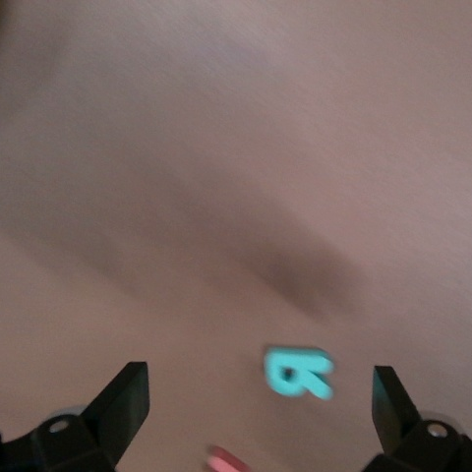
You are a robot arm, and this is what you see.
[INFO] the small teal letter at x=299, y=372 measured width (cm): 3.4
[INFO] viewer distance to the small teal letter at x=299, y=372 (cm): 21.2
